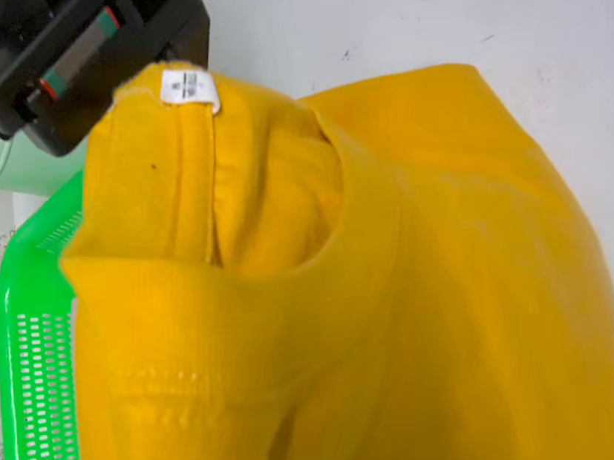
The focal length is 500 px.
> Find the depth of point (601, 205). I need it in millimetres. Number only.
262
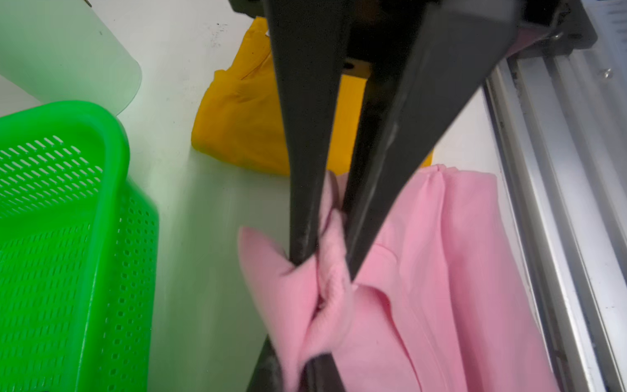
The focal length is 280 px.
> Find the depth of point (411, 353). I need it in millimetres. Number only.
168
